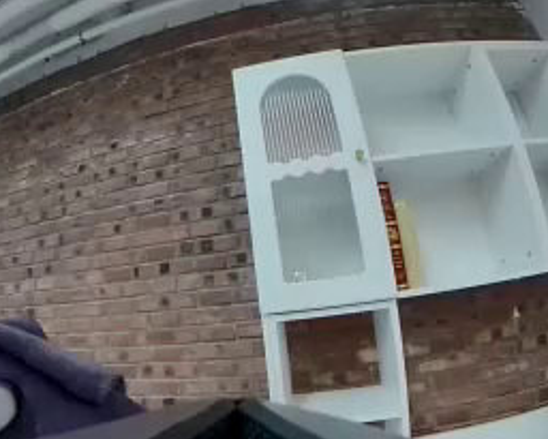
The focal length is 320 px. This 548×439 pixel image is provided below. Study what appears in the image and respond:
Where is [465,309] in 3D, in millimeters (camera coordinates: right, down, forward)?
(605, 272, 921)

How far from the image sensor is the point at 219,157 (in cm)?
114.0

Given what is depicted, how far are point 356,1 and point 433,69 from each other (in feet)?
2.031

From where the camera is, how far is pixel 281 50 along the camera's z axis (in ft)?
4.015

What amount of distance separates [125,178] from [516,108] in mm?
1429

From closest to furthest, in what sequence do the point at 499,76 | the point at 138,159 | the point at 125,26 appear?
the point at 499,76, the point at 138,159, the point at 125,26

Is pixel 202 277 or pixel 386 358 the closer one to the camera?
pixel 386 358

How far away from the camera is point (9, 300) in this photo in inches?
44.07

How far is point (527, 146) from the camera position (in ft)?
2.371

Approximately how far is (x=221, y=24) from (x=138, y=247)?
39.98 inches

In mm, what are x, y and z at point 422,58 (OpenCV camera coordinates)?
(426, -459, 845)

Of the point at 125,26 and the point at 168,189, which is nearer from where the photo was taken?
the point at 168,189

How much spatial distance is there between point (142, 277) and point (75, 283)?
0.302 meters

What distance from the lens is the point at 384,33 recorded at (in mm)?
1190

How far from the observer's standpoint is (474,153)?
755 mm

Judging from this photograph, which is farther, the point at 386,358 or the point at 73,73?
the point at 73,73

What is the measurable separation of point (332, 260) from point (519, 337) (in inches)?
29.29

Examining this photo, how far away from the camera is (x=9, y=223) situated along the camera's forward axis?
3.970 ft

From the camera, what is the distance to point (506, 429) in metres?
0.738

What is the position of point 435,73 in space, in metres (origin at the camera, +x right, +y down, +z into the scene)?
(0.494, -0.445, 0.905)

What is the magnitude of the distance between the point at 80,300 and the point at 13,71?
3.937 ft

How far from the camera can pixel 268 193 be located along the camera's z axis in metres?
0.747

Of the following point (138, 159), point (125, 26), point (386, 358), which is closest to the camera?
point (386, 358)
